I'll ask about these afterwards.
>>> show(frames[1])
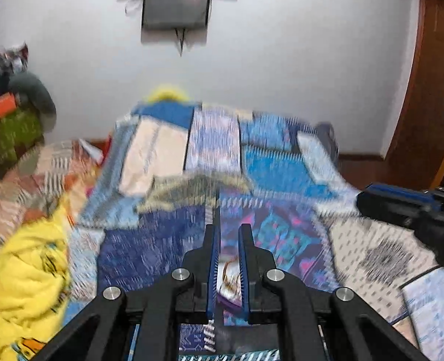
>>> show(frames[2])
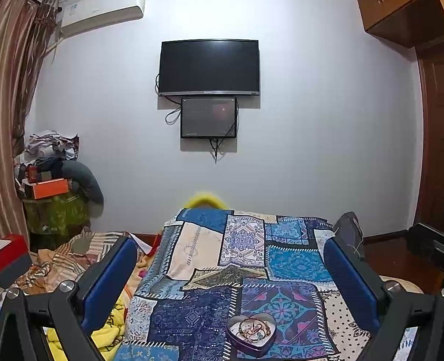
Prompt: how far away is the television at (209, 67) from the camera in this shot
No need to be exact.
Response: 1.44 m

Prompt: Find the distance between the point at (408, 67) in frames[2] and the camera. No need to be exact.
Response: 1.46 m

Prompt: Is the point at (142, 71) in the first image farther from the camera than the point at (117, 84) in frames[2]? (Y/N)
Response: N

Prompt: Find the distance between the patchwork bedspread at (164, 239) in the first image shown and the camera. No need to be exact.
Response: 0.33 m

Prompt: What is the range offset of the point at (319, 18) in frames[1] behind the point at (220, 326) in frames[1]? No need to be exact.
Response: 0.92 m

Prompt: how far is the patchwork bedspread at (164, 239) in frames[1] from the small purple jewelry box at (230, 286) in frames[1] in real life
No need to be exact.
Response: 0.13 m

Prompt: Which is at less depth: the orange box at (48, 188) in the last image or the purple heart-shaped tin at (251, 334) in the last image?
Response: the purple heart-shaped tin

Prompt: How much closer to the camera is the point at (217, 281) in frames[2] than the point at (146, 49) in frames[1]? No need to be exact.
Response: 0.58 m

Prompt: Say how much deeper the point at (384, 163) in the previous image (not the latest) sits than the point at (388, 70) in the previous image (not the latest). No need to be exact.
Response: 0.45 m

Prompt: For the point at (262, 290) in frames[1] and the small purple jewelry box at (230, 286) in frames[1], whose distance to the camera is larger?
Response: the small purple jewelry box at (230, 286) in frames[1]

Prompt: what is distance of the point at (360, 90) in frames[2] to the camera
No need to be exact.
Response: 1.52 m

